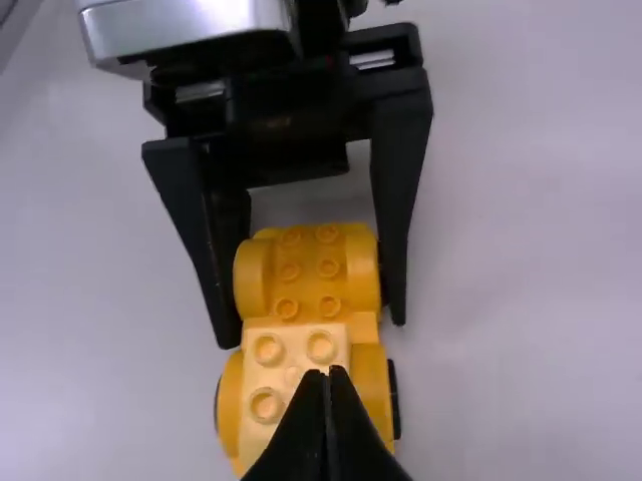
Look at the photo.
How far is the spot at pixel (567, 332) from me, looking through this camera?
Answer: About 0.152 m
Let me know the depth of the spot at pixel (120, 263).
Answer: About 0.200 m
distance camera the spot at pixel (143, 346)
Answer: About 0.175 m
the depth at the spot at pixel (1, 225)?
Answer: About 0.226 m
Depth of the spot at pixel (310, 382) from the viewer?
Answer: About 0.082 m
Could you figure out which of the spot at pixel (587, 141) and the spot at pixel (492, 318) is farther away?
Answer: The spot at pixel (587, 141)
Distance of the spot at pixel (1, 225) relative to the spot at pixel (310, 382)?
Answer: About 0.236 m
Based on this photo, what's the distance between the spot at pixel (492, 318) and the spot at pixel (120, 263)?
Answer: About 0.178 m
